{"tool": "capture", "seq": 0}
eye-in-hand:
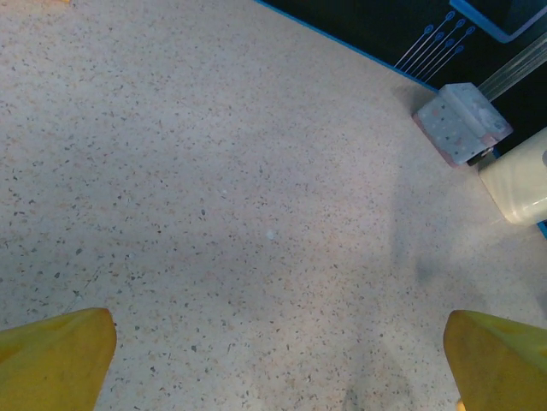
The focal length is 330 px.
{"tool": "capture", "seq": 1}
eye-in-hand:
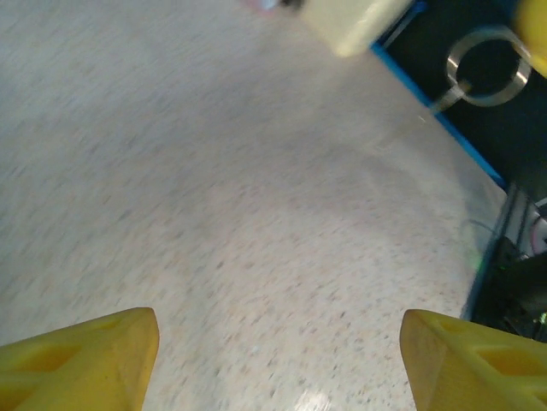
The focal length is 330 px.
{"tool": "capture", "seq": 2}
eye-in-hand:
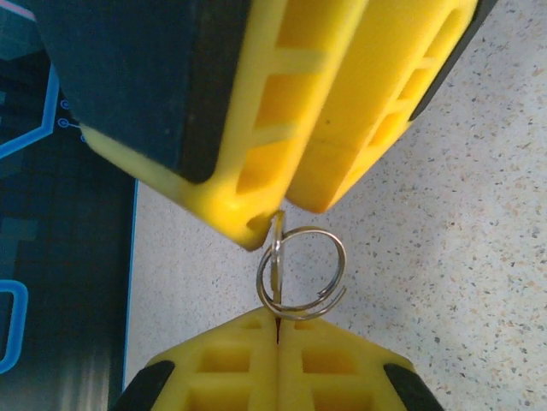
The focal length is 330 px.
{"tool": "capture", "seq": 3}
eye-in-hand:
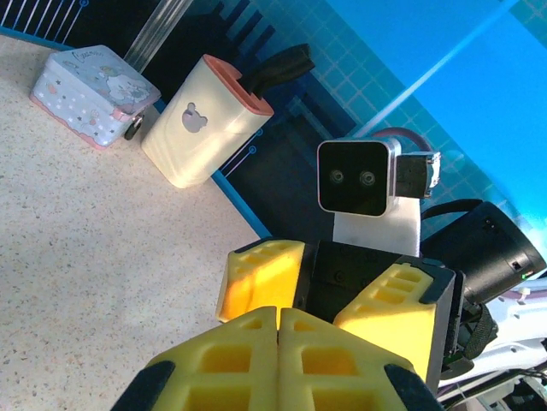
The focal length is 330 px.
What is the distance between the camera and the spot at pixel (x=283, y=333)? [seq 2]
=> 2.9in
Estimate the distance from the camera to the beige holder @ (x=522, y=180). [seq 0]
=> 22.6in
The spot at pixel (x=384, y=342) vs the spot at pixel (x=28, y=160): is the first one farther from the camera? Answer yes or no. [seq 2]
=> no
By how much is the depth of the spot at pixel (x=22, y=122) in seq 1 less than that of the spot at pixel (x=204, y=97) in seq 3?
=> 12.2in
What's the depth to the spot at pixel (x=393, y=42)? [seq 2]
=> 2.4in
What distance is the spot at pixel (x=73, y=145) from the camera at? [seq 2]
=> 23.7in
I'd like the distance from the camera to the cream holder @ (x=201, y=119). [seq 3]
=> 21.6in
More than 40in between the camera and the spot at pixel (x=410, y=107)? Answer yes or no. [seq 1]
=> no
